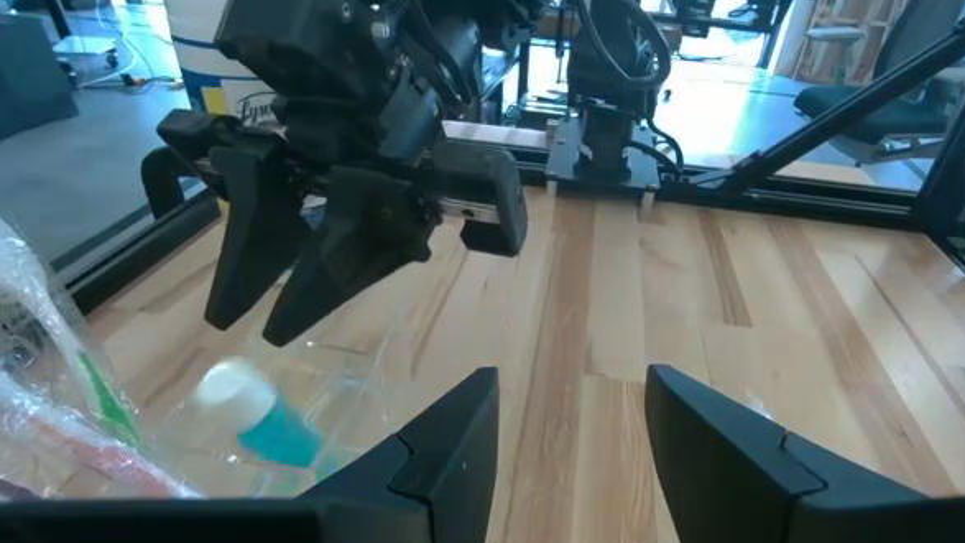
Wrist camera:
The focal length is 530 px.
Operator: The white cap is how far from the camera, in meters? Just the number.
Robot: 0.210
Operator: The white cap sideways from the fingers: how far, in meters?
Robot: 0.127 left
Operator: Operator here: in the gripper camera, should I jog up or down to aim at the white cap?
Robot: down
